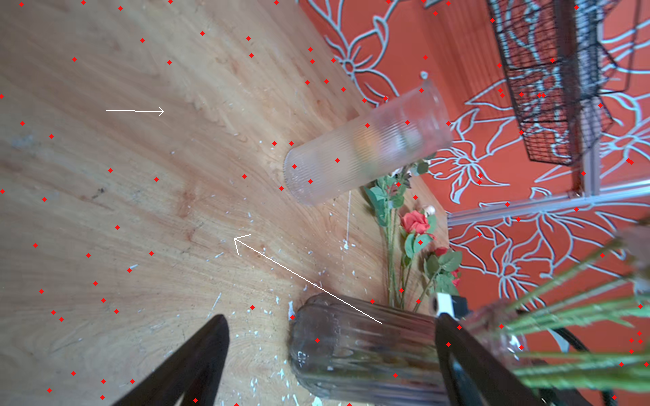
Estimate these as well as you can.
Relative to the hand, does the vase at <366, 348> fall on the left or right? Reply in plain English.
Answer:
The vase at <366, 348>? right.
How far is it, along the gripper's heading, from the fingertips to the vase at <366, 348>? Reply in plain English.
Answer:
Looks like 2.7 inches.
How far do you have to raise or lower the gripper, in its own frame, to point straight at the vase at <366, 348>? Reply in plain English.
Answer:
Nudge it 4.9 inches down.
